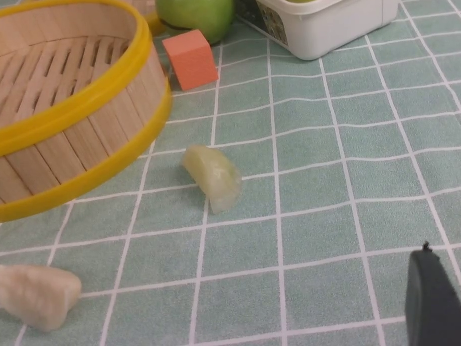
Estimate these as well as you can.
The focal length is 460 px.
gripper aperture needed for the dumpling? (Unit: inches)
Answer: 1.1 in
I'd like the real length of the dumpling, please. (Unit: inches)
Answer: 2.0 in
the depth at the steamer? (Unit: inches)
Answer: 11.7 in
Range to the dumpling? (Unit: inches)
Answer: 11.9 in
